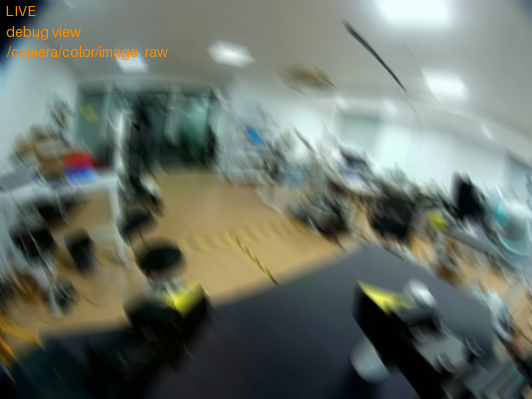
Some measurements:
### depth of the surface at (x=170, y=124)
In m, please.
4.59

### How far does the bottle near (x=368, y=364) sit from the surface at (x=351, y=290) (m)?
0.29

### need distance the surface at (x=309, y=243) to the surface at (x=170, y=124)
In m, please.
4.47

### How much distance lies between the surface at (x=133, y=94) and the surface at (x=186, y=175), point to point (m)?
2.60

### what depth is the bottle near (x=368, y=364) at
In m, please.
0.22

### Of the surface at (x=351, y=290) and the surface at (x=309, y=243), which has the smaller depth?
surface at (x=351, y=290)

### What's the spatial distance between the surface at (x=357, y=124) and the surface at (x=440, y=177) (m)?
2.40

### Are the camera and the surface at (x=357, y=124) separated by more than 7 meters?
no

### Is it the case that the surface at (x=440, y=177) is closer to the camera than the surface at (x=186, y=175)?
yes

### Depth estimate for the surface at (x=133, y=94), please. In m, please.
3.76

